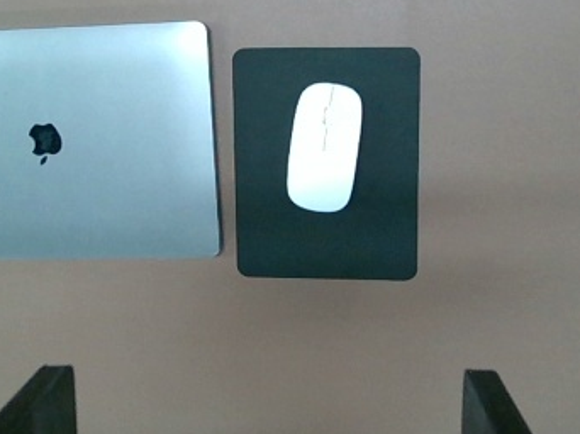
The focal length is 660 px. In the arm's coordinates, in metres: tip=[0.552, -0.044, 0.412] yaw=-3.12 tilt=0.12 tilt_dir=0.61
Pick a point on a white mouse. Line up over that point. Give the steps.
White mouse: pixel (324, 150)
Spot straight below the gripper: (347, 134)
Error right in the picture ≈ -0.019 m
Error up in the picture ≈ -0.013 m
Picture right, in the arm's axes = (cos(yaw), sin(yaw)) = (cos(-3.12), sin(-3.12)) = (-1.000, -0.022)
Picture up, in the arm's axes = (-sin(yaw), cos(yaw)) = (0.022, -1.000)
Move = error right × picture right + error up × picture up = -0.019 × (-1.000, -0.022) + (-0.013) × (0.022, -1.000) = (0.019, 0.013) m
Goal = tip + move = (0.552, -0.044) + (0.019, 0.013) = (0.571, -0.031) m
Distance to move = √(0.019² + 0.013²) = 0.023 m
Lined up before moving (within 0.02 m)? 0.023 ≥ 0.02, so no
